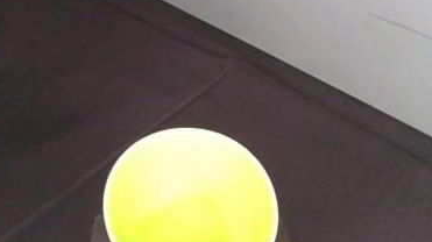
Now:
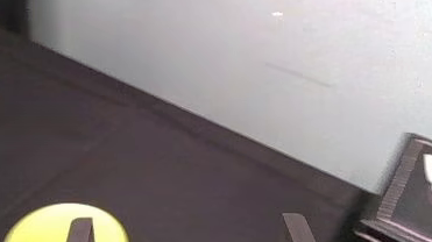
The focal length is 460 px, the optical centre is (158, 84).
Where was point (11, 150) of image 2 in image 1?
[93, 101]
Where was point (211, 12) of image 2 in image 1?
out of view
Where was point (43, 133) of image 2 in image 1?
[129, 83]
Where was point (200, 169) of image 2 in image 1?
[316, 141]
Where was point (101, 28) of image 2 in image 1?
out of view
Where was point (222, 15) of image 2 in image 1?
out of view
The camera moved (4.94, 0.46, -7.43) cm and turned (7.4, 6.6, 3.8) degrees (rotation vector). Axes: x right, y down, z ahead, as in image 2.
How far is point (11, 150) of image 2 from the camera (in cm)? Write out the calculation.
In image 1: (93, 101)
Lens distortion: small
Without the rotation = (93, 101) rotated by (-7.4, -6.6, -3.8) degrees = (40, 169)
Disparity in x = 40 - 11 = 29 px
Pixels from centre = 40 - 158 = -118 px
Depth = (focal length × move right - pixels from centre × move ahead) / disparity = (460 × 4.94 - (-118) × (-7.43)) / 29 = (2272.4 - 876.74) / 29 = 1395.66 / 29 = 48.1 cm
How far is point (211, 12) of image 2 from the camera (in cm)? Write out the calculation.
In image 1: out of view, so can't triangulate
Depth ≈ 78.6 cm
